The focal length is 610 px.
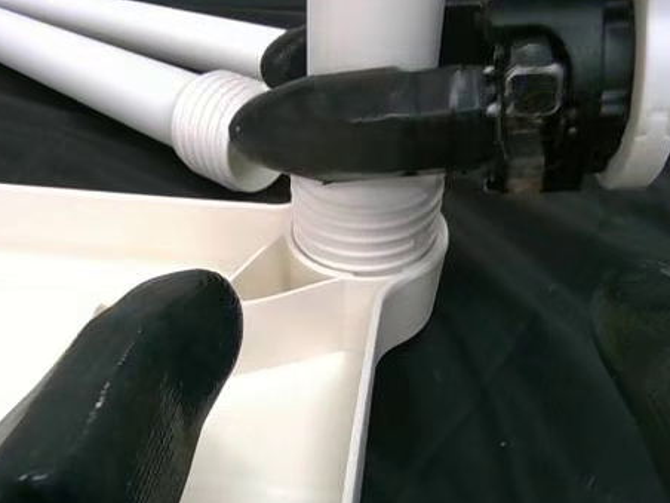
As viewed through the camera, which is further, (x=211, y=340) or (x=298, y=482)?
(x=298, y=482)

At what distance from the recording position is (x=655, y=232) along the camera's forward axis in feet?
0.810

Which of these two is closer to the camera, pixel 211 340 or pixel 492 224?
pixel 211 340

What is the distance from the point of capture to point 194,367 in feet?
0.267

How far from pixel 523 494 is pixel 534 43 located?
0.388ft

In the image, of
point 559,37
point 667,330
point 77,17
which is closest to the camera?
point 667,330

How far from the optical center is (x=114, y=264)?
0.219m

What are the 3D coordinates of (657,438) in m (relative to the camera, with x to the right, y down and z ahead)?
(0.044, 0.025, 0.079)

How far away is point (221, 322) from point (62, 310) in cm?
13.2

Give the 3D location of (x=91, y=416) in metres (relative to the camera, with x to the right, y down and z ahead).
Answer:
(-0.024, 0.016, 0.061)

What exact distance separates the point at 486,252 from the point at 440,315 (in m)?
0.039

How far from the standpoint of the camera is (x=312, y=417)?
17.3 centimetres

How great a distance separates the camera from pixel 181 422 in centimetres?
7.6

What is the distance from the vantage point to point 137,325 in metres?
0.074

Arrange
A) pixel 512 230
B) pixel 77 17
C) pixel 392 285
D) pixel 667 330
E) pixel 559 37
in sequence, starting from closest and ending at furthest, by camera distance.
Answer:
pixel 667 330
pixel 559 37
pixel 392 285
pixel 512 230
pixel 77 17

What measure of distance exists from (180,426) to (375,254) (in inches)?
4.37

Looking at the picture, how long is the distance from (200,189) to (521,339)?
14.1 cm

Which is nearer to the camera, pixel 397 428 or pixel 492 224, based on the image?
pixel 397 428

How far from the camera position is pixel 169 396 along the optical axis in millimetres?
73

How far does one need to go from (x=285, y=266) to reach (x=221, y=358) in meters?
0.111

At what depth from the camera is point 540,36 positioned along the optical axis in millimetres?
139

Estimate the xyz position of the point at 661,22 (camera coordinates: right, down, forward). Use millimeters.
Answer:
(73, -51, 130)

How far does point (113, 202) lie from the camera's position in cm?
20.9
